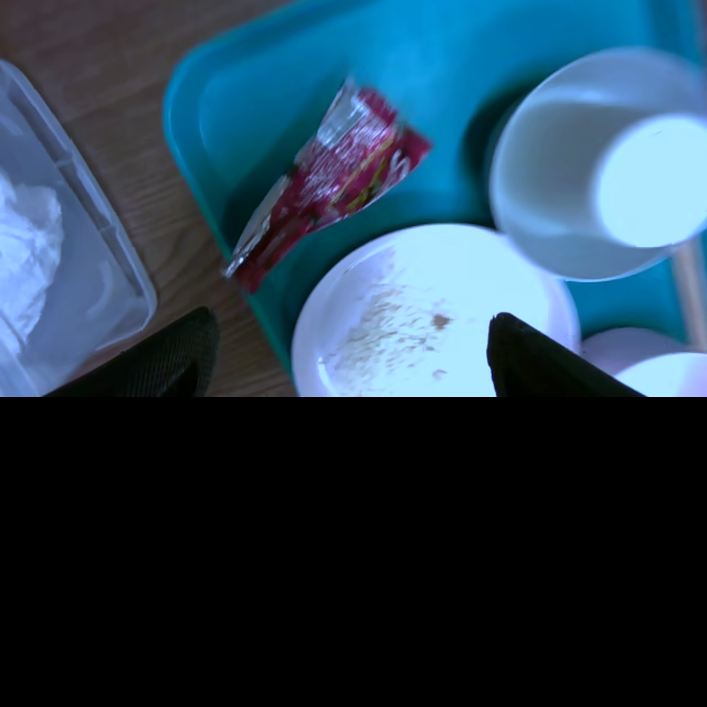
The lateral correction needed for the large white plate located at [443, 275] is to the right.
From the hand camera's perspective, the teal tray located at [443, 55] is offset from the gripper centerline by 6cm up.
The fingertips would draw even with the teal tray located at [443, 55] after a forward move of 16cm.
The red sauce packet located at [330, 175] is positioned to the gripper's left.
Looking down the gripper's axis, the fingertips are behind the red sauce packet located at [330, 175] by 12cm.
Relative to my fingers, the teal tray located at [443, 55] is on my right.
